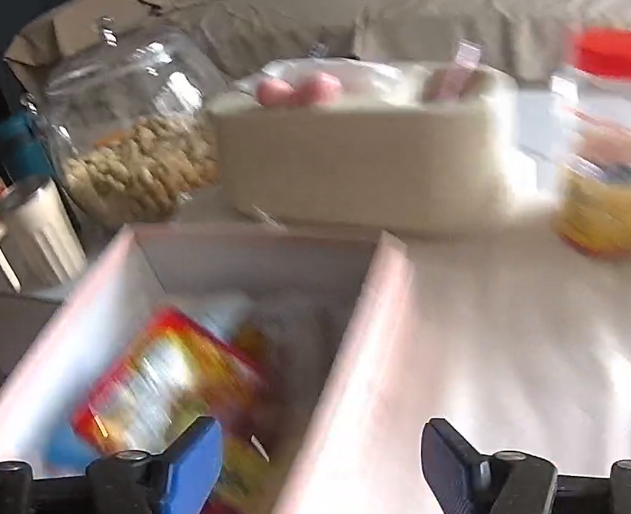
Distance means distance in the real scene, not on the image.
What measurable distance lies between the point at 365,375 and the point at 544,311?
5.66 inches

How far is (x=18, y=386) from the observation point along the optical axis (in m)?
0.292

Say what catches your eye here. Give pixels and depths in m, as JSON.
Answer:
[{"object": "red snack packet", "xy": [171, 383], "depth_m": 0.301}, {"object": "pink box", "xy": [350, 346], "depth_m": 0.259}, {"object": "bench", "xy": [536, 346], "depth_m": 0.317}]

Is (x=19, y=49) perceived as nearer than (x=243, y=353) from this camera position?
No

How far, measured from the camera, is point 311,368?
1.010ft

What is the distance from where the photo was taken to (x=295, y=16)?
154.5 centimetres

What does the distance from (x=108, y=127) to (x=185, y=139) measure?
0.116m

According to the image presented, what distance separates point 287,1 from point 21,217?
1.358 meters

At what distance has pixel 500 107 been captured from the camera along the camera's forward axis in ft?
1.198

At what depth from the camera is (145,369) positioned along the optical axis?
30.5 centimetres

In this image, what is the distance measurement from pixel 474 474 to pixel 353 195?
330 mm

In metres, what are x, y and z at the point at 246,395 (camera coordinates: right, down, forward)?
(-0.038, 0.076, 0.297)

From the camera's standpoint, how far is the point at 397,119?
362 mm

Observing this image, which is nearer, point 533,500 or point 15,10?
point 533,500

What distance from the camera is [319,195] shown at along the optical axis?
0.423m

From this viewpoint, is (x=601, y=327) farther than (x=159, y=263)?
No

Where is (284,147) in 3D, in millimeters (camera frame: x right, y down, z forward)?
(-23, -82, 409)

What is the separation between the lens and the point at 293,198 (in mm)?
435
